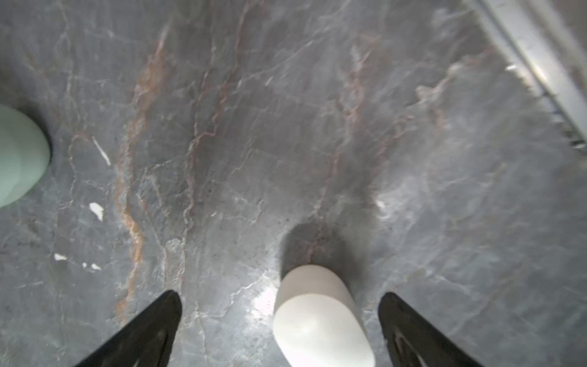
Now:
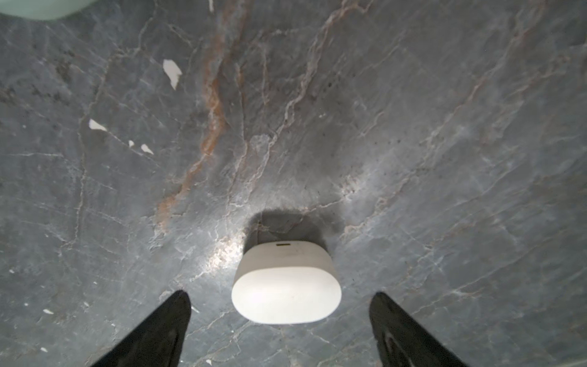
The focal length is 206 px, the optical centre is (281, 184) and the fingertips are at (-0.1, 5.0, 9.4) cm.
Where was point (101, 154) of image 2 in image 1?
[67, 276]
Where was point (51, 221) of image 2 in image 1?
[47, 333]
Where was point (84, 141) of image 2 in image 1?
[54, 270]
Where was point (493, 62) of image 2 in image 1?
[340, 138]
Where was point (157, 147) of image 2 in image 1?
[102, 264]
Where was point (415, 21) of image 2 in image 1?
[256, 129]
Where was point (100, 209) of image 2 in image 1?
[76, 318]
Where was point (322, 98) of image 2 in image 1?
[207, 201]
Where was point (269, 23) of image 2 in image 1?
[149, 161]
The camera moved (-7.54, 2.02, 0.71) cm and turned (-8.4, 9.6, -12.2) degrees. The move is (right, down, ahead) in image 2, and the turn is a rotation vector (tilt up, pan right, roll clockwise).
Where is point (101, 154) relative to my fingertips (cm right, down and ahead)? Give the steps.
Match in image 1: (67, 276)
Lens distortion: small
Without the rotation = (67, 276) rotated by (8.4, -9.6, 12.2) degrees = (-24, 200)
Disparity in x = -24 - 101 = -125 px
Pixels from centre = -24 - 281 = -305 px
Depth = (focal length * move right - pixels from centre * move ahead) / disparity = (206 * (-7.54) - (-305) * 0.71) / (-125) = (-1553.24 - (-216.55)) / (-125) = -1336.69 / (-125) = 10.7 cm
Right of the camera = (x - centre x) * depth / focal length = (101 - 281) * 10.7 / 206 = -9.3 cm
Down from the camera = (y - centre y) * depth / focal length = (154 - 184) * 10.7 / 206 = -1.6 cm
From the fingertips = (right, down, depth) - fingertips = (-9.3, -1.6, 10.7) - (-0.1, 5.0, 9.4) = (-9.2, -6.6, 1.3) cm
Would closing now pinch that exact spot? no
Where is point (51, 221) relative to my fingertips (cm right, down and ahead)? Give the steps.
Match in image 1: (47, 333)
Lens distortion: small
Without the rotation = (47, 333) rotated by (8.4, -9.6, 12.2) degrees = (-55, 259)
Disparity in x = -55 - 51 = -106 px
Pixels from centre = -55 - 281 = -336 px
Depth = (focal length * move right - pixels from centre * move ahead) / disparity = (206 * (-7.54) - (-336) * 0.71) / (-106) = (-1553.24 - (-238.56)) / (-106) = -1314.68 / (-106) = 12.4 cm
Right of the camera = (x - centre x) * depth / focal length = (51 - 281) * 12.4 / 206 = -13.8 cm
Down from the camera = (y - centre y) * depth / focal length = (221 - 184) * 12.4 / 206 = 2.2 cm
From the fingertips = (right, down, depth) - fingertips = (-13.8, 2.2, 12.4) - (-0.1, 5.0, 9.4) = (-13.7, -2.8, 3.0) cm
Would closing now pinch that exact spot? no
